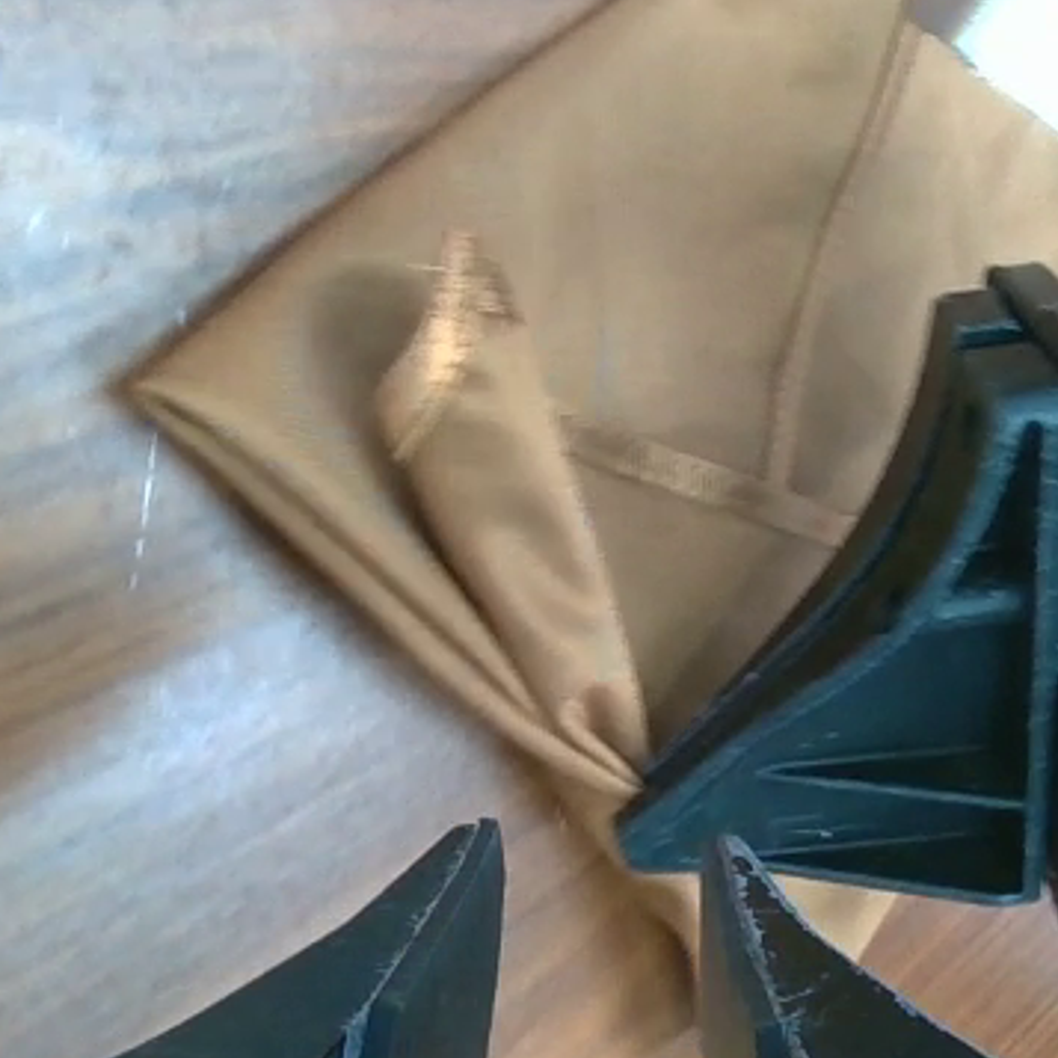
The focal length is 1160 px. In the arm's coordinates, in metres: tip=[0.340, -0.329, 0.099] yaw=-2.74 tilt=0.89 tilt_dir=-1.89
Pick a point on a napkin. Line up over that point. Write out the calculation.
Napkin: at (585, 333)
Where the gripper would land: (317, 721)
Gap right in the image: about 0.060 m
Gap up in the image: about 0.071 m
Image right, in the arm's axes = (cos(yaw), sin(yaw)) = (cos(-2.74), sin(-2.74)) = (-0.920, -0.391)
Image up, in the arm's axes = (-sin(yaw), cos(yaw)) = (0.391, -0.920)
Move = gap right * image right + gap up * image up = 0.060 * (-0.920, -0.391) + 0.071 * (0.391, -0.920) = (-0.027, -0.089) m
Goal = tip + move = (0.340, -0.329) + (-0.027, -0.089) = (0.313, -0.418) m
Distance to move = sqrt((-0.027)^2 + (-0.089)^2) = 0.093 m
Lined up to begin with (within 0.02 m)? 0.093 >= 0.02, so no
